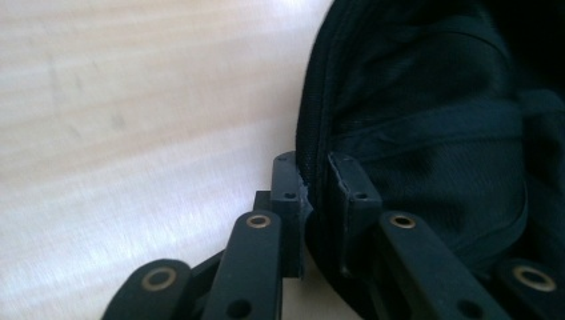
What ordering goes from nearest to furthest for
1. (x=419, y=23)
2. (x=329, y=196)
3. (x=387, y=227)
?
(x=387, y=227)
(x=329, y=196)
(x=419, y=23)

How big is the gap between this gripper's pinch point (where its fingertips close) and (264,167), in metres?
0.02

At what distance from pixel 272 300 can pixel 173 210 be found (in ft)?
0.24

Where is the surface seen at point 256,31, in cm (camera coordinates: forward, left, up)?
(15.4, 1.4, 6.9)

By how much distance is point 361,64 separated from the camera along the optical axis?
0.13 meters

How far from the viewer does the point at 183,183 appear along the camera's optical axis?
0.12 metres

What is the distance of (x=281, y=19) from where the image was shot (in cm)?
16.1

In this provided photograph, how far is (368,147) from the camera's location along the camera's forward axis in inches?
4.30

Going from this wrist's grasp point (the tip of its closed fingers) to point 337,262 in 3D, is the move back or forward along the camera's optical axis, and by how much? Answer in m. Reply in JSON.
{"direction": "back", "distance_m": 0.031}

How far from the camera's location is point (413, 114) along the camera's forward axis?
0.11 meters

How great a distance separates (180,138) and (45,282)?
0.07 metres

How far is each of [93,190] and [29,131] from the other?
3.5 centimetres

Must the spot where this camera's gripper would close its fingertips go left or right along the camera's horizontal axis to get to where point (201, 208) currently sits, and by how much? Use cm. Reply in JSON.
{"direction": "left", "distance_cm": 4.1}

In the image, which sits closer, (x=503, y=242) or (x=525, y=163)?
(x=503, y=242)

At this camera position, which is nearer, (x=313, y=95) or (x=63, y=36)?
(x=313, y=95)

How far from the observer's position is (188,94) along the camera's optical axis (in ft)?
0.43

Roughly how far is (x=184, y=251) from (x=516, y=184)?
0.12 meters

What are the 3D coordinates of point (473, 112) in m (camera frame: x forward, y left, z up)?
(0.103, -0.068, 0.017)

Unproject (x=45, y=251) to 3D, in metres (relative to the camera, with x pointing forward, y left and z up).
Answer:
(0.098, 0.081, -0.031)

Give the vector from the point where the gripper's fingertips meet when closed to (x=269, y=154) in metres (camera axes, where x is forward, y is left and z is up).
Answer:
(0.015, 0.015, 0.010)

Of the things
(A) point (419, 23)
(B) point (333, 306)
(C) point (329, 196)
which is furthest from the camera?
(A) point (419, 23)

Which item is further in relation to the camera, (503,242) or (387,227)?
(503,242)

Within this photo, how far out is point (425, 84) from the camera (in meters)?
0.12

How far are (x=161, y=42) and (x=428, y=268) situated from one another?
0.14 meters

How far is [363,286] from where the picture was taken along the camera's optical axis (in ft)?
0.27

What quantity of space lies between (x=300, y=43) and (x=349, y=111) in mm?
60

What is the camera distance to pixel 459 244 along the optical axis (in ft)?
0.32
